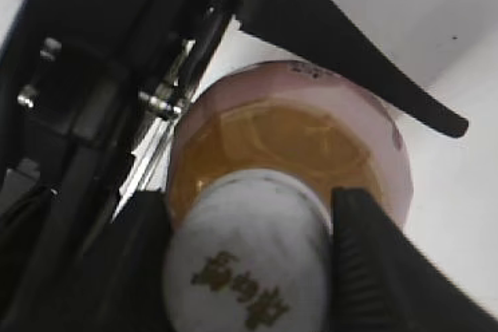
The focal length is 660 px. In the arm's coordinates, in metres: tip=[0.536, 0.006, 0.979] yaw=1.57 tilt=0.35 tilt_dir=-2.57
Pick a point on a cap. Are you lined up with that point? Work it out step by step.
Cap: pixel (244, 272)
Going straight down, the gripper lands at: (251, 240)
Error right in the image ≈ 0.001 m
Error up in the image ≈ -0.001 m
Image right, in the arm's axes = (cos(yaw), sin(yaw)) = (cos(1.57), sin(1.57)) = (0.001, 1.000)
Image up, in the arm's axes = (-sin(yaw), cos(yaw)) = (-1.000, 0.001)
Move = error right × image right + error up × image up = 0.001 × (0.001, 1.000) + (-0.001) × (-1.000, 0.001) = (0.001, 0.001) m
Goal = tip + move = (0.536, 0.006) + (0.001, 0.001) = (0.537, 0.007) m
Distance to move = √(0.001² + 0.001²) = 0.001 m
Lined up (within 0.02 m)? 0.001 < 0.02, so yes
